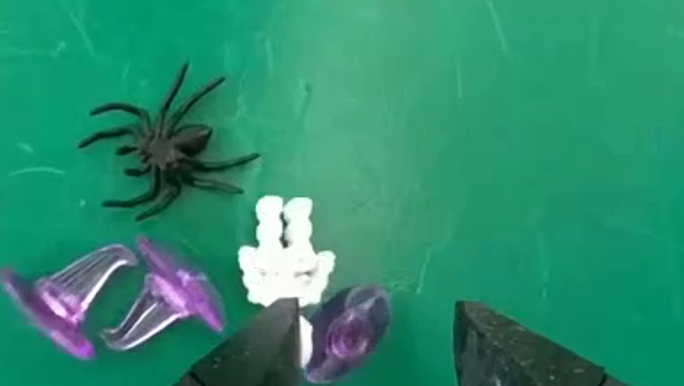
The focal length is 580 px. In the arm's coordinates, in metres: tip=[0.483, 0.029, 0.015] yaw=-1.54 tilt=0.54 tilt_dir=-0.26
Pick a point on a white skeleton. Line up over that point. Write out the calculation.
White skeleton: at (285, 262)
Spot straight below the gripper: (361, 325)
Offset right in the picture ≈ -0.018 m
Offset up in the picture ≈ 0.014 m
Picture right, in the arm's axes = (cos(yaw), sin(yaw)) = (cos(-1.54), sin(-1.54)) = (0.031, -1.000)
Picture up, in the arm's axes = (-sin(yaw), cos(yaw)) = (1.000, 0.031)
Move = offset right × picture right + offset up × picture up = -0.018 × (0.031, -1.000) + 0.014 × (1.000, 0.031) = (0.013, 0.018) m
Goal = tip + move = (0.483, 0.029) + (0.013, 0.018) = (0.496, 0.047) m
Length of the move = √(0.013² + 0.018²) = 0.022 m
Lined up already (within 0.02 m)? 0.022 ≥ 0.02, so no
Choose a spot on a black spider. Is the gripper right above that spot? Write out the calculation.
Black spider: at (166, 148)
Spot straight below the gripper: (361, 325)
Offset right in the picture ≈ -0.043 m
Offset up in the picture ≈ 0.036 m
Picture right, in the arm's axes = (cos(yaw), sin(yaw)) = (cos(-1.54), sin(-1.54)) = (0.031, -1.000)
Picture up, in the arm's axes = (-sin(yaw), cos(yaw)) = (1.000, 0.031)
Move = offset right × picture right + offset up × picture up = -0.043 × (0.031, -1.000) + 0.036 × (1.000, 0.031) = (0.035, 0.044) m
Goal = tip + move = (0.483, 0.029) + (0.035, 0.044) = (0.518, 0.073) m
Length of the move = √(0.035² + 0.044²) = 0.056 m
Lined up (within 0.02 m)? 0.056 ≥ 0.02, so no
